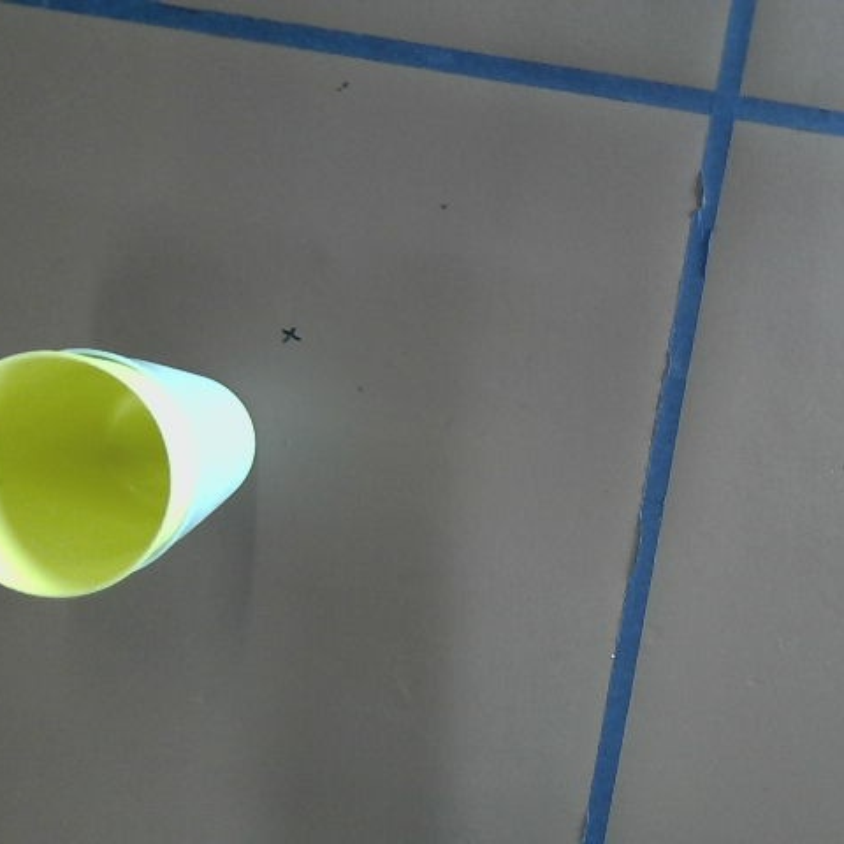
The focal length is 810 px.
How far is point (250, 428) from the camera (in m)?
0.347
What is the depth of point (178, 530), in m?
0.270
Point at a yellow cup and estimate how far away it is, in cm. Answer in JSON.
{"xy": [106, 452], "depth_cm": 33.6}
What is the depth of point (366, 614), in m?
0.357
